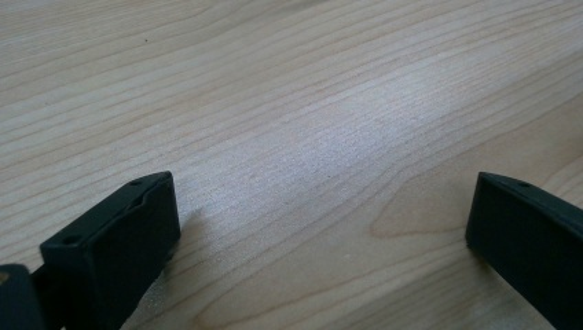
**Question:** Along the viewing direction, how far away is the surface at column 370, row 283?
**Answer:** about 9.0cm

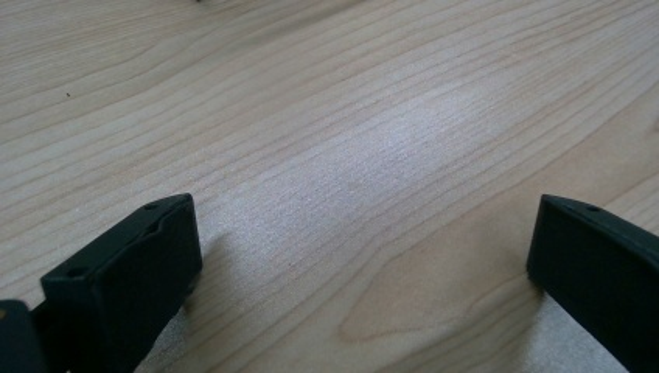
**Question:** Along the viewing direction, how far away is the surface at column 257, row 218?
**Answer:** about 10.3cm

